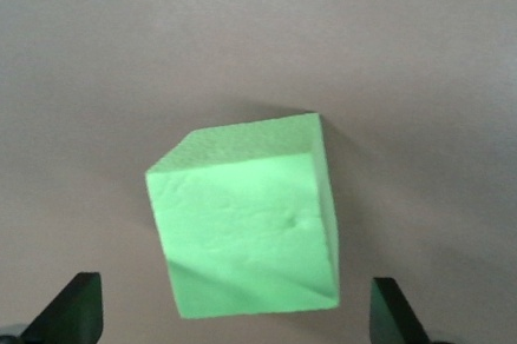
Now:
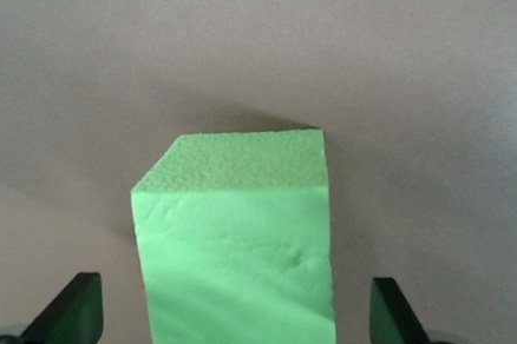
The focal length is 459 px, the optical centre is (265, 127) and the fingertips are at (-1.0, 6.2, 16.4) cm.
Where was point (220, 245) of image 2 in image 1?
[225, 214]
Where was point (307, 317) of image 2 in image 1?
[308, 274]
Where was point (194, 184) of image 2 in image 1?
[198, 162]
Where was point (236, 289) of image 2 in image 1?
[243, 252]
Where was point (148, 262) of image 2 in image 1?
[166, 233]
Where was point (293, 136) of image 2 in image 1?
[291, 120]
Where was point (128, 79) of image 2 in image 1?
[143, 85]
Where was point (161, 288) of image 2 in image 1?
[179, 255]
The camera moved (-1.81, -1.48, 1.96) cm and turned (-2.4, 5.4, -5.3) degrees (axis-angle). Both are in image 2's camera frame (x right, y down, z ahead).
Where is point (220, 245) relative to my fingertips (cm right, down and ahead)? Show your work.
Match in image 1: (225, 214)
Lens distortion: small
Corrected for the turn = (225, 214) rotated by (2.4, -5.4, 5.3) degrees = (174, 189)
Parallax in y = 189 - 245 = -56 px
Pixels from centre = 189 - 127 = 62 px
Depth = (focal length * move down - pixels from centre * move ahead) / parallax = (459 * (-1.48) - 62 * 1.96) / (-56) = (-679.32 - 121.52) / (-56) = -800.84 / (-56) = 14.3 cm
Right of the camera = (x - centre x) * depth / focal length = (220 - 265) * 14.3 / 459 = -1.4 cm
Down from the camera = (y - centre y) * depth / focal length = (245 - 127) * 14.3 / 459 = 3.7 cm
Offset = (right, down, depth) - fingertips = (-1.4, 3.7, 14.3) - (-1.0, 6.2, 16.4) = (-0.4, -2.5, -2.1) cm
Between the fingers? no
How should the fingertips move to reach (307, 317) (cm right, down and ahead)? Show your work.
Match in image 1: (308, 274)
Lens distortion: small
Corrected for the turn = (308, 274) rotated by (2.4, -5.4, 5.3) degrees = (252, 254)
Parallax in y = 254 - 317 = -63 px
Pixels from centre = 254 - 127 = 127 px
Depth = (focal length * move down - pixels from centre * move ahead) / parallax = (459 * (-1.48) - 127 * 1.96) / (-63) = (-679.32 - 248.92) / (-63) = -928.24 / (-63) = 14.7 cm
Right of the camera = (x - centre x) * depth / focal length = (307 - 265) * 14.7 / 459 = 1.3 cm
Down from the camera = (y - centre y) * depth / focal length = (317 - 127) * 14.7 / 459 = 6.1 cm
Offset = (right, down, depth) - fingertips = (1.3, 6.1, 14.7) - (-1.0, 6.2, 16.4) = (2.3, -0.1, -1.7) cm
Between the fingers? maybe
